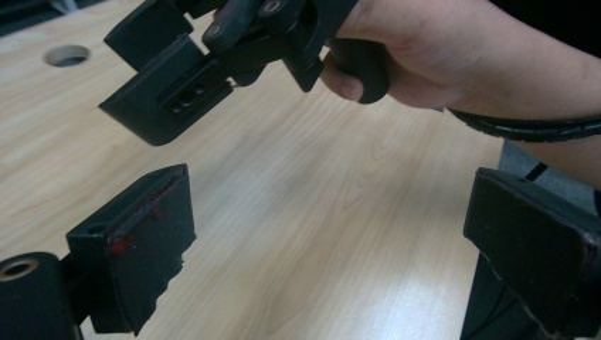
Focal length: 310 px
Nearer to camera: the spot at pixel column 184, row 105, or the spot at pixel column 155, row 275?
The spot at pixel column 155, row 275
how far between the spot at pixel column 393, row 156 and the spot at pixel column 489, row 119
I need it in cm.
15.7 cm
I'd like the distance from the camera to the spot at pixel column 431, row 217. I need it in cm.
30.3 cm
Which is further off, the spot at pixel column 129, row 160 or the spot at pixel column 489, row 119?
The spot at pixel column 129, row 160
